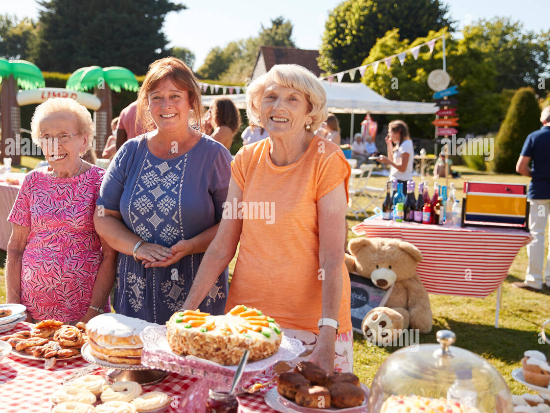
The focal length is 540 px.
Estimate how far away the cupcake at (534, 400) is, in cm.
169.2
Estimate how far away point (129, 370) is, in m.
2.00
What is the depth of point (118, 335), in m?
1.90
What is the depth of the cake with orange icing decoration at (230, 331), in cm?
171.3
